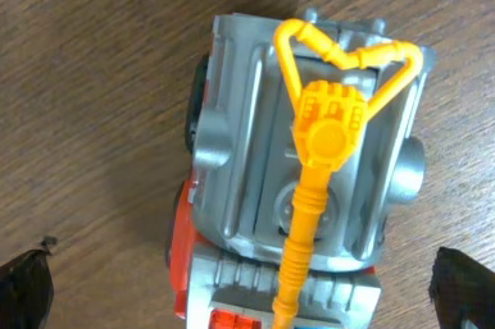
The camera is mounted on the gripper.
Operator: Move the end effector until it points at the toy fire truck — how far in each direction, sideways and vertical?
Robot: Right by 0.9 centimeters / up by 3.3 centimeters
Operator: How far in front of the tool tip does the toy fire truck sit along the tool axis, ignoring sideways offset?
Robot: Roughly 2.0 centimeters
